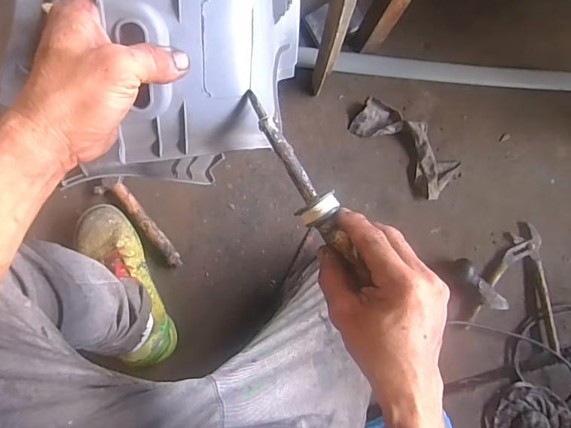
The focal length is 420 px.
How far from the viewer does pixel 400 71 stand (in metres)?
0.816

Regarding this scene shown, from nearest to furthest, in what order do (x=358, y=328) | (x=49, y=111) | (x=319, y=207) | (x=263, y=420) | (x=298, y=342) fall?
(x=49, y=111) < (x=358, y=328) < (x=319, y=207) < (x=263, y=420) < (x=298, y=342)

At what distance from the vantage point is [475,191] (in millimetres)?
820

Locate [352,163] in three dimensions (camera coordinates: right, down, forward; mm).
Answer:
(126, -94, 791)

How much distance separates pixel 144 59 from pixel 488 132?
0.753 m

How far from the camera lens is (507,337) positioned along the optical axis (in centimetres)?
79.5

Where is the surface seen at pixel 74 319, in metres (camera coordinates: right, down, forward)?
(-0.226, 0.113, 0.454)

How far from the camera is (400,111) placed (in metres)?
0.814

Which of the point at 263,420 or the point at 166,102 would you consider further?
the point at 263,420

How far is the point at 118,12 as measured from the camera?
26.3cm

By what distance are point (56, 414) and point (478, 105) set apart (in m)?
0.829

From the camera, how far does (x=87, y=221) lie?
68.1cm

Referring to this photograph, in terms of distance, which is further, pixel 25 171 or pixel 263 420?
pixel 263 420

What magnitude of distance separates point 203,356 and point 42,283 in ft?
1.233

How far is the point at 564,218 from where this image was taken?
0.822 meters

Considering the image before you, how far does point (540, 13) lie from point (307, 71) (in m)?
0.509

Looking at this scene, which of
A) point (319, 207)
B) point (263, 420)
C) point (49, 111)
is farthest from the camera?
point (263, 420)

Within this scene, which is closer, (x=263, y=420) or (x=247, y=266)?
(x=263, y=420)

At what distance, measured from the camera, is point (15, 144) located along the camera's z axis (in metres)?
0.232

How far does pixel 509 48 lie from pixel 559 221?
359 millimetres

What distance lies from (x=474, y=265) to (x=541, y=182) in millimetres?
217

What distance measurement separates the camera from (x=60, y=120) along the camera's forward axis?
237 millimetres

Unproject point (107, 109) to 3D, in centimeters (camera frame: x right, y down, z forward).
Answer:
(-10.3, -6.0, 24.4)
